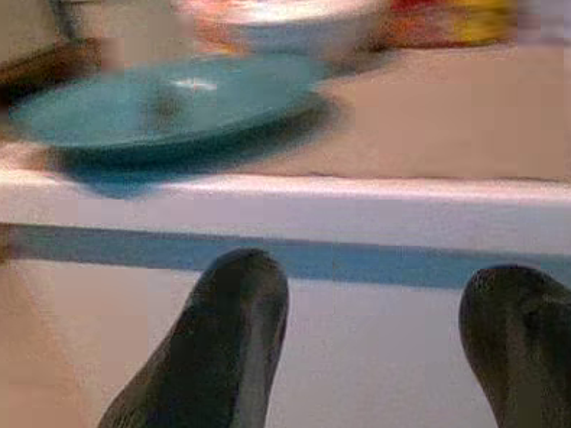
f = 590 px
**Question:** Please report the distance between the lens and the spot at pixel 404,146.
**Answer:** 0.348 meters.

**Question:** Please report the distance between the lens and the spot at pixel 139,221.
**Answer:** 0.337 meters.

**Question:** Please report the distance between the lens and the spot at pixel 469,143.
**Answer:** 0.340 meters.

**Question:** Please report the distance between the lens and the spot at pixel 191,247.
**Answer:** 0.336 meters.

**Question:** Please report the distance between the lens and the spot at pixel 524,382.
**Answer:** 0.075 meters.

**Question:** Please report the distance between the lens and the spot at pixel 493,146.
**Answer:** 0.331 meters.

